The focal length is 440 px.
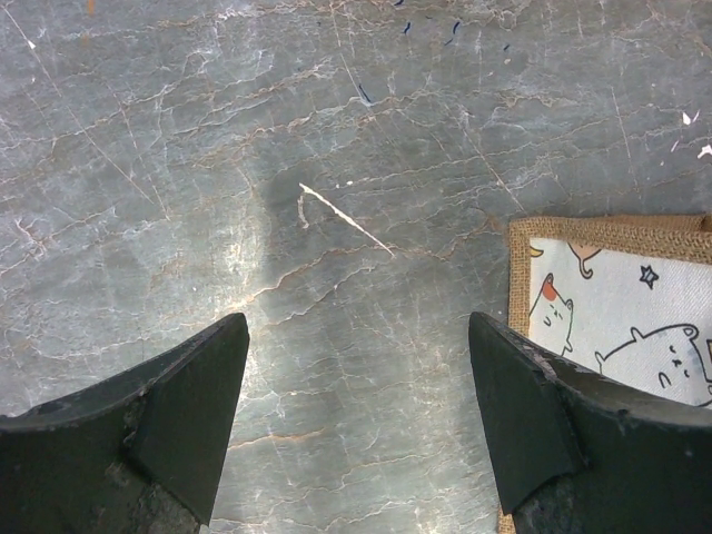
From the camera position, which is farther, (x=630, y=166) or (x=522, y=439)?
(x=630, y=166)

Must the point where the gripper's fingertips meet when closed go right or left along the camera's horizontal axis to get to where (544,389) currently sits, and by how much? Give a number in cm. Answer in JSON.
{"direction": "right", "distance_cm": 3.9}

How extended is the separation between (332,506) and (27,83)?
11.57 inches

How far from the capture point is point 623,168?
26.6cm

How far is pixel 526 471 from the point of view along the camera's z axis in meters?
0.097

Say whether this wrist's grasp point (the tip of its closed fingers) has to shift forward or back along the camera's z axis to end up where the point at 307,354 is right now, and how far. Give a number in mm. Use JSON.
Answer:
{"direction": "forward", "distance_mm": 109}

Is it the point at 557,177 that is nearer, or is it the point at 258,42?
the point at 258,42

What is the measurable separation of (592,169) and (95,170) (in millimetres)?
285

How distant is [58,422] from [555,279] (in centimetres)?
22.3

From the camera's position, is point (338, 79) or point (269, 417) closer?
point (338, 79)

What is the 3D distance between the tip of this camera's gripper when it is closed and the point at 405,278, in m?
0.114

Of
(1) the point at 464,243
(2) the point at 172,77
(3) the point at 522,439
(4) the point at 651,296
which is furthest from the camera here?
(1) the point at 464,243

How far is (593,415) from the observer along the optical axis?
0.070m

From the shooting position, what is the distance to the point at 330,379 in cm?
26.2

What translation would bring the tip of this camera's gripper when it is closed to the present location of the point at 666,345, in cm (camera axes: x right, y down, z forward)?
(11.7, 1.1, 1.2)

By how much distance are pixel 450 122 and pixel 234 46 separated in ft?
0.409

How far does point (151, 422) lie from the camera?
81 millimetres

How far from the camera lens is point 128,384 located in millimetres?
88

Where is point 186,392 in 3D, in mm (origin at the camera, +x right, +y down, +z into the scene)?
(-40, 28, 97)

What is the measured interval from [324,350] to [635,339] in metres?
0.159

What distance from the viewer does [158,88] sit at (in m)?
0.226

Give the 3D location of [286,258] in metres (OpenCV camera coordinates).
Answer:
(-0.043, -0.004, 0.248)

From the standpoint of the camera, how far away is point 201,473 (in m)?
0.107

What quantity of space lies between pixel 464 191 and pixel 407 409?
0.138 meters

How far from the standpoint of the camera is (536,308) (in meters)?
0.246

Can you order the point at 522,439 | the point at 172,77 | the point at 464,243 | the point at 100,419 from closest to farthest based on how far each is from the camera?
1. the point at 100,419
2. the point at 522,439
3. the point at 172,77
4. the point at 464,243

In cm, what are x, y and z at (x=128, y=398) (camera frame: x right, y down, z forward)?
(-4.3, 2.4, 7.9)
